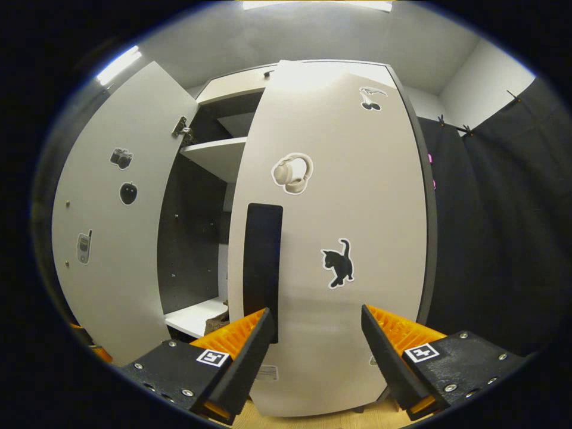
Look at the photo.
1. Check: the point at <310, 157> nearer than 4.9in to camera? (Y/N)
N.
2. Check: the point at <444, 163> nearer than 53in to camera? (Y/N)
Y.
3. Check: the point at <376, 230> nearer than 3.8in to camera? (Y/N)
N.
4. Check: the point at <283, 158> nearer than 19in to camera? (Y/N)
Y.
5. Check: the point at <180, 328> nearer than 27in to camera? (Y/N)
Y.
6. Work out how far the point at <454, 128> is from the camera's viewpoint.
The point at <454, 128> sits about 68.0cm away.
